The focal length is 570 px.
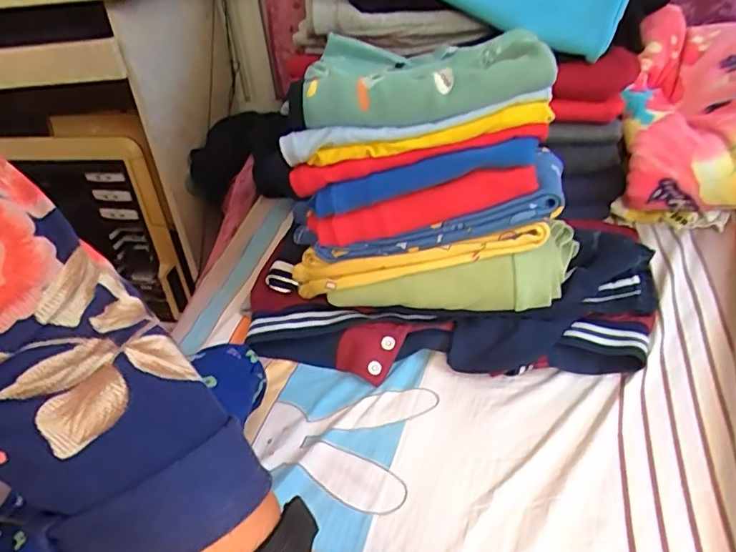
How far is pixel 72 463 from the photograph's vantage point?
0.735 ft

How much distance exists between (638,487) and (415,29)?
0.593 m

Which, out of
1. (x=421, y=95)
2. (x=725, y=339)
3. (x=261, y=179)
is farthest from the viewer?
(x=261, y=179)

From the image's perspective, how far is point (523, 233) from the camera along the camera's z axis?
0.568 meters

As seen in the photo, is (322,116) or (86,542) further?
(322,116)

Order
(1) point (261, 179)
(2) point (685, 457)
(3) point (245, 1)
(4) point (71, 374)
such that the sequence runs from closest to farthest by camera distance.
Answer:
(4) point (71, 374), (2) point (685, 457), (1) point (261, 179), (3) point (245, 1)

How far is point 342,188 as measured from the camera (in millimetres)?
592

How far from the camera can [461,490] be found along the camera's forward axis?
1.571 feet

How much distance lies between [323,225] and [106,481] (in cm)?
40.3

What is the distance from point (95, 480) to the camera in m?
0.223

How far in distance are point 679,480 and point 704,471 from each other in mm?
23

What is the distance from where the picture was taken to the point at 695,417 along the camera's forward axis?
51.7 centimetres

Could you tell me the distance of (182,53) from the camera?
43.01 inches

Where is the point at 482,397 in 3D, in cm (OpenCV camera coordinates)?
(11.3, 12.0, 55.7)

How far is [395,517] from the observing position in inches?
18.29

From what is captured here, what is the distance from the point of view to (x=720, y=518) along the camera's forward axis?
432 mm

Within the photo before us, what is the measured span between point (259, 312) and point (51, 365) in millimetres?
436

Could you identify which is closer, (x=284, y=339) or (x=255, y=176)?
(x=284, y=339)

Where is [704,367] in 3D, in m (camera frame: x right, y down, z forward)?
(0.341, 0.092, 0.572)

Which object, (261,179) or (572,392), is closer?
(572,392)

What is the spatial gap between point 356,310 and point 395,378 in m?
0.093

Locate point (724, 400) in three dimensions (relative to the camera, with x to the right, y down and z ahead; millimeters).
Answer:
(329, 115, 522)

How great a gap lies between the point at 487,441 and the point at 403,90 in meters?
0.344
